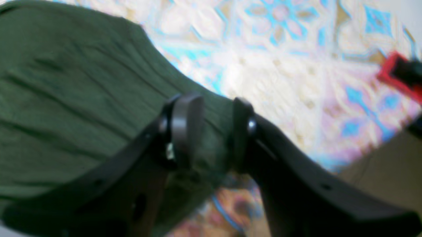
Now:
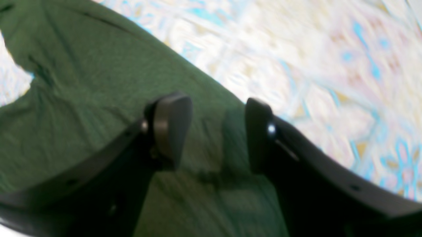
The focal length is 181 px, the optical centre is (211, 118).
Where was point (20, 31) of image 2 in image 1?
out of view
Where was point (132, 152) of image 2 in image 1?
on the gripper
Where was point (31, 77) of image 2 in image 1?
out of view
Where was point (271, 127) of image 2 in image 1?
on the gripper
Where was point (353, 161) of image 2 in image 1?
[221, 26]
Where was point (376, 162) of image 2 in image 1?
[241, 18]
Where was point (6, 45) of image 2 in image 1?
out of view
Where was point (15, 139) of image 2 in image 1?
out of view
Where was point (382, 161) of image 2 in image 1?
[246, 14]
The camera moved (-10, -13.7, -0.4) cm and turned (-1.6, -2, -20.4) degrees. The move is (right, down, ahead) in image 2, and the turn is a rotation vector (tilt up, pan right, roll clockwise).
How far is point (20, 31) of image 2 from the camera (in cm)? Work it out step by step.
Same point in image 1: out of view, so can't triangulate
Estimated depth ≈ 26.7 cm
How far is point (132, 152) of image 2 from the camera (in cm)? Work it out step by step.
Same point in image 1: it moves with the camera, so can't triangulate
Estimated depth ≈ 7.2 cm
